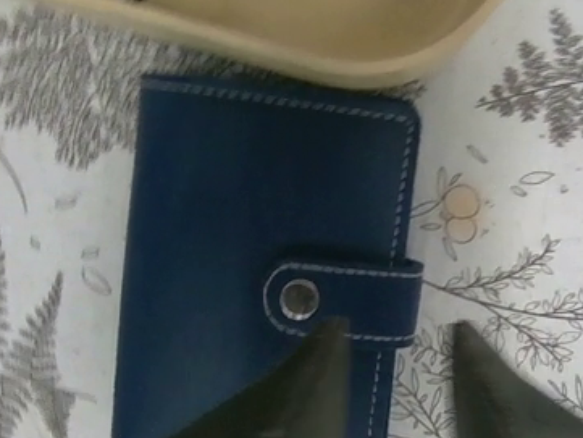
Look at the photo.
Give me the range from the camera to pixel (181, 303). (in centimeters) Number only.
18.5
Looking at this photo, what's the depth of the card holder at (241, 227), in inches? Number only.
7.2
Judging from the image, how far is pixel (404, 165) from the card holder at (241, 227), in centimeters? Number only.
4.4
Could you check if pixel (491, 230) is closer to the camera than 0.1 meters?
no
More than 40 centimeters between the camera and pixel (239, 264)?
no
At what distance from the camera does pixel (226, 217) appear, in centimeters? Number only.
18.2
